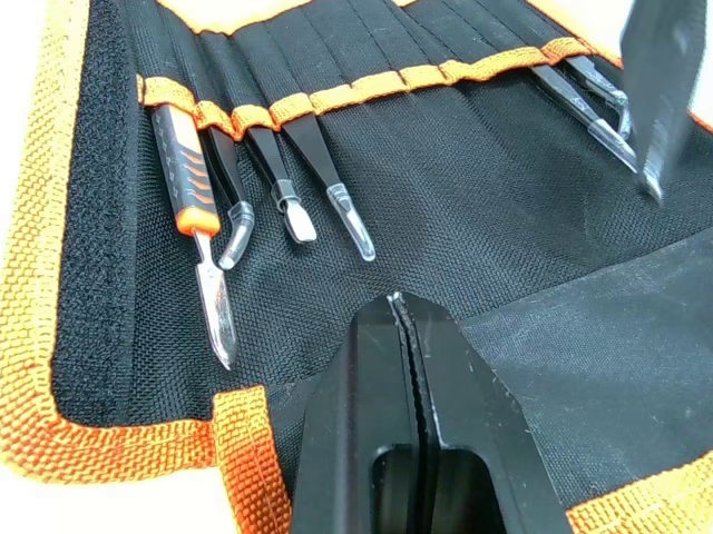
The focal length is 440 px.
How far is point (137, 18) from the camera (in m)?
0.136
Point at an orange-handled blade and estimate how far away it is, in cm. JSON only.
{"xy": [186, 177], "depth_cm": 10.6}
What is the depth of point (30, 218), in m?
0.080
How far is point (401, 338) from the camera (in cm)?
7.7
